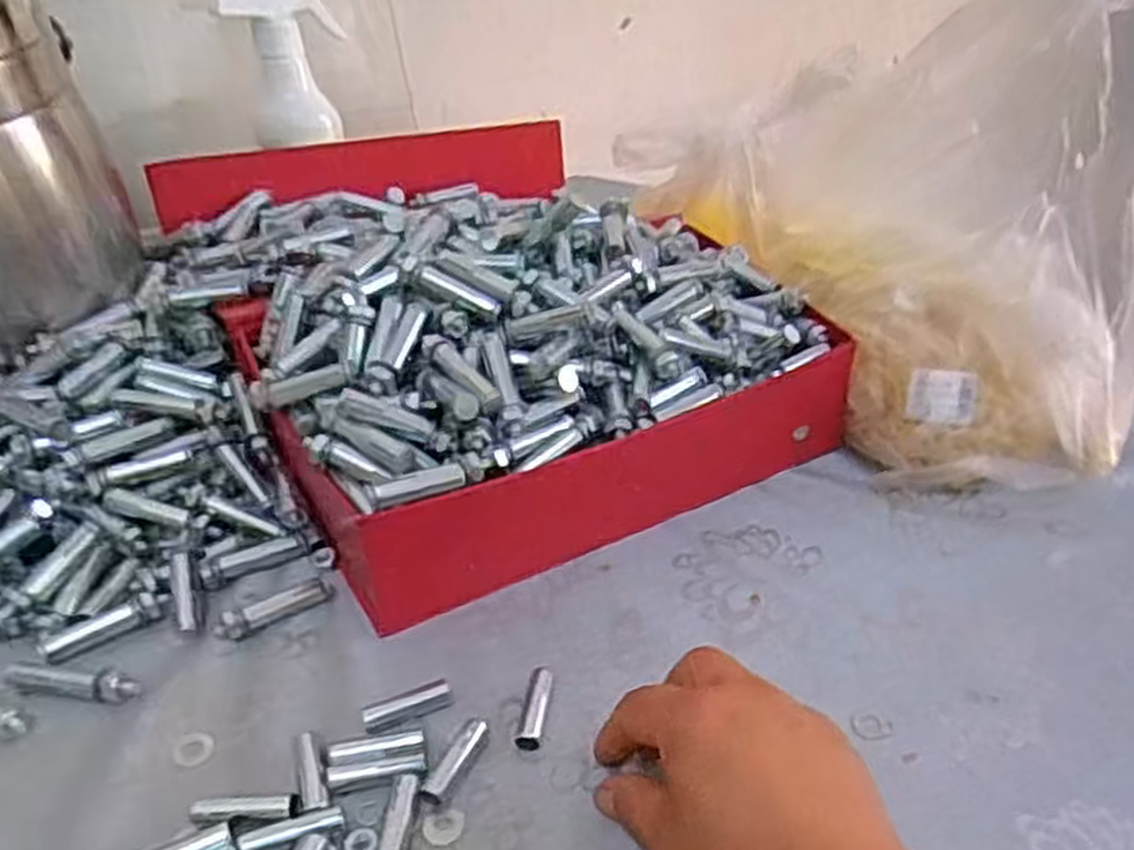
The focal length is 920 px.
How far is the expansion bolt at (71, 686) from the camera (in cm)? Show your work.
Edges: (2, 677), (140, 689)
Physical size ≈ 6.1 cm
Apparent size = √((140 − 2)² + (689 − 677)²) = 139 px
Distance from the camera = focal length × physical size ÷ apparent size = 920 × 6.1 ÷ 139 = 40.4 cm
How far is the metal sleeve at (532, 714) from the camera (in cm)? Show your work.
Edges: (544, 667), (525, 751)
Physical size ≈ 3.9 cm
Apparent size = √((544 − 525)² + (751 − 667)²) = 86 px
Distance from the camera = focal length × physical size ÷ apparent size = 920 × 3.9 ÷ 86 = 41.7 cm
